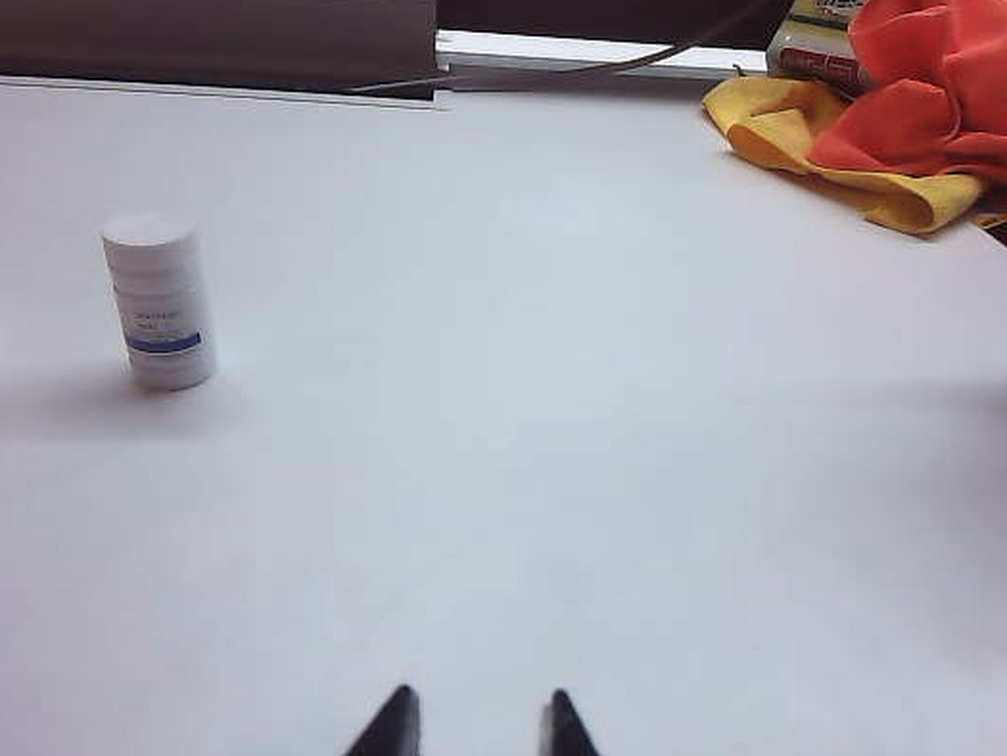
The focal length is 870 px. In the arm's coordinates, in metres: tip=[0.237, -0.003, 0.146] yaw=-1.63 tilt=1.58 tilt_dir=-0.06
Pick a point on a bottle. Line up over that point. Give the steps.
Bottle: at (150, 248)
Going straight down, the gripper lands: below the image
Offset right in the image ≈ -0.142 m
Offset up in the image ≈ 0.224 m
Image right, in the arm's axes = (cos(yaw), sin(yaw)) = (cos(-1.63), sin(-1.63)) = (-0.059, -0.998)
Image up, in the arm's axes = (-sin(yaw), cos(yaw)) = (0.998, -0.059)
Move = offset right · image right + offset up · image up = -0.142 · (-0.059, -0.998) + 0.224 · (0.998, -0.059) = (0.232, 0.128) m
Target = tip + move = (0.237, -0.003) + (0.232, 0.128) = (0.469, 0.125) m
Distance to move = √(0.232² + 0.128²) = 0.265 m
Lined up already (within 0.02 m)? 0.265 ≥ 0.02, so no
